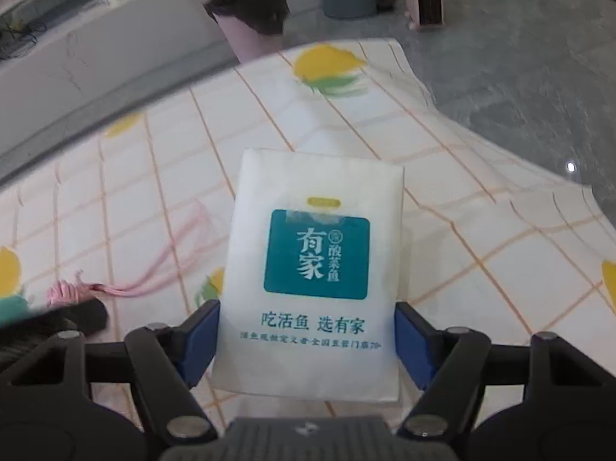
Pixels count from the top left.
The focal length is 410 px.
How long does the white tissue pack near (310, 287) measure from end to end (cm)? 9.1 centimetres
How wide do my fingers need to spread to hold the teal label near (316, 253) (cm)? 3.5 centimetres
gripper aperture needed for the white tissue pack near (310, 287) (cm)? 6.0 centimetres
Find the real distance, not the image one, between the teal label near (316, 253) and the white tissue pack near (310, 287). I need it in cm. 1.2 centimetres
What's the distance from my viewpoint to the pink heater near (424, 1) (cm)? 109.2 centimetres
